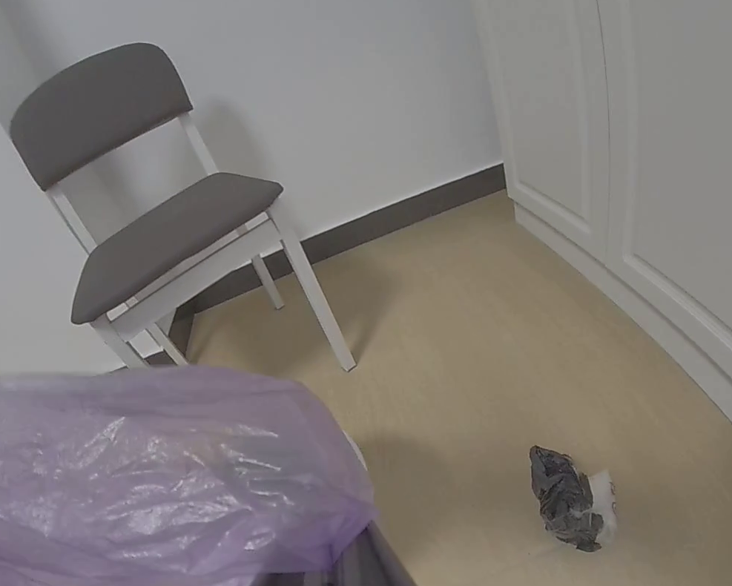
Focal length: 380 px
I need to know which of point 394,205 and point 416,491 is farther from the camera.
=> Measured from the camera, the farther of point 394,205 and point 416,491 is point 394,205.
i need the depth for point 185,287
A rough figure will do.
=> The camera depth at point 185,287 is 565 millimeters.
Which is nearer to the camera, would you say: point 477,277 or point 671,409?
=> When point 477,277 and point 671,409 are compared by distance to the camera, the closer is point 671,409.
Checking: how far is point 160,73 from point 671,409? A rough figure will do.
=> The actual distance between point 160,73 and point 671,409 is close to 1185 millimeters.
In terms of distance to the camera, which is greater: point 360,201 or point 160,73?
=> Checking point 360,201 against point 160,73, the farther from the camera turns out to be point 360,201.
